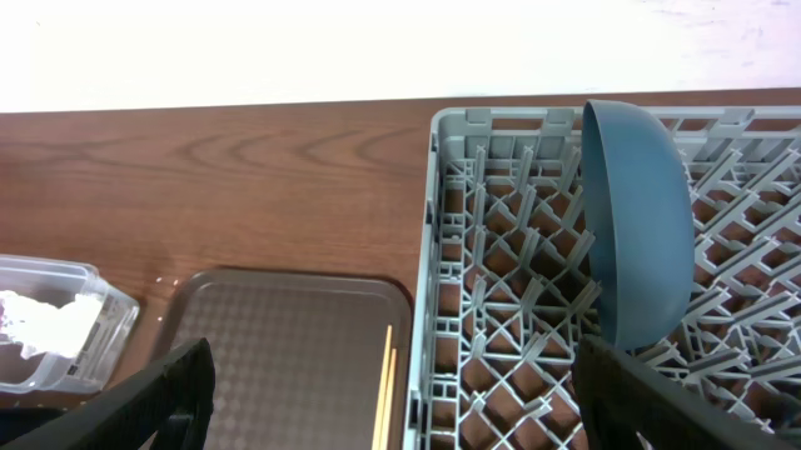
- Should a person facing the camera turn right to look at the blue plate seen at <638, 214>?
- No
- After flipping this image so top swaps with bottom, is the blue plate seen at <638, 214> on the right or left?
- Right
